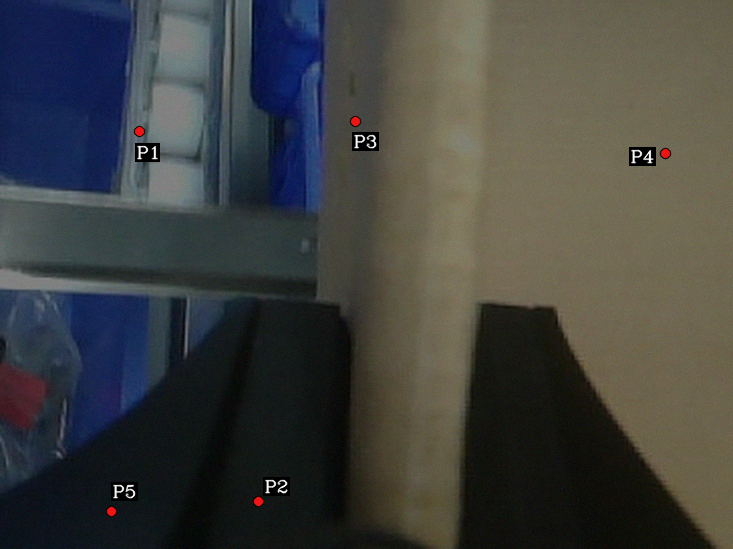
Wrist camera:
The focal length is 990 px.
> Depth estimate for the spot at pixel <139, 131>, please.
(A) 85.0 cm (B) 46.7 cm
B
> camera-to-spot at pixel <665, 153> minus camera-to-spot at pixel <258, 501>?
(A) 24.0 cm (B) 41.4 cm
A
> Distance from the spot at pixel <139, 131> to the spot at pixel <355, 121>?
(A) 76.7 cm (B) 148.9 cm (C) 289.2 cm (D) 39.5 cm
D
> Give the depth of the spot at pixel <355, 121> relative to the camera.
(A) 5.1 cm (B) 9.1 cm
B
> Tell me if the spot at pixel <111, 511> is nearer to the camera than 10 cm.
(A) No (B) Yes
B
